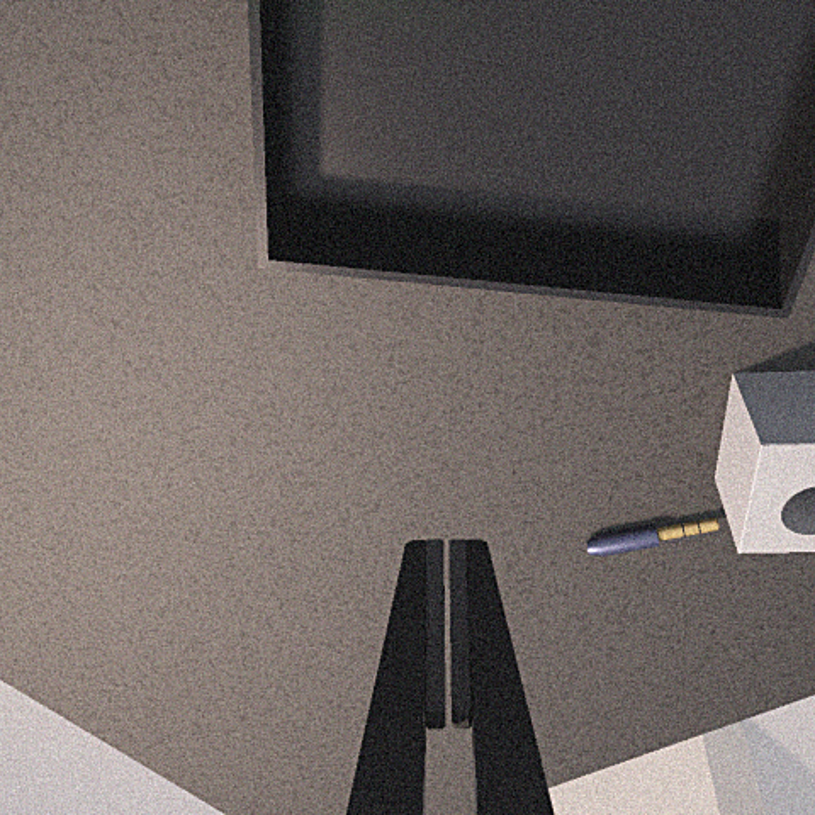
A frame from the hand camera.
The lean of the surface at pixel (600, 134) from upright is 90°.
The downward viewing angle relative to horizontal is 52°.
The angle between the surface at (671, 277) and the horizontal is 90°.
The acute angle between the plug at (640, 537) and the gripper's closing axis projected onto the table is 17°.
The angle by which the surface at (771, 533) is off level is 0°.
